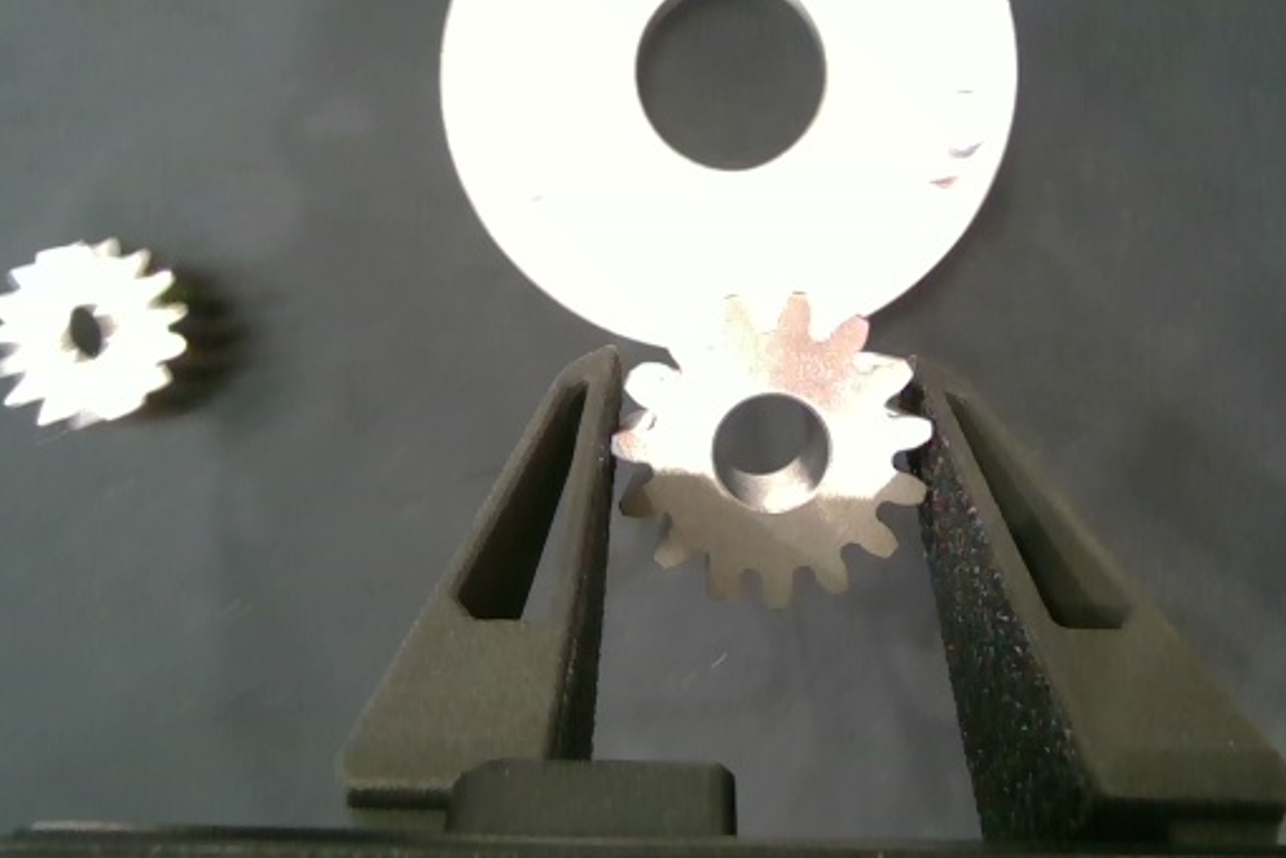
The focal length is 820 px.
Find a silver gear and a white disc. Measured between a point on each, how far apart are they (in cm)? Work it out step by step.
Silver gear: at (773, 522), depth ≈ 10.6 cm
White disc: at (645, 232), depth ≈ 19.9 cm
Offset across the image ≈ 6.1 cm
Depth offset = 19.9 - 10.6 = 9.3 cm
Straight-line distance = √(offset across the image² + depth offset²) = √(6.1² + 9.3²) = 11.1 cm
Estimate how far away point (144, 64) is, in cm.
21.0
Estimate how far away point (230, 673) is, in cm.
21.0
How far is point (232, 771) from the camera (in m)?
0.21
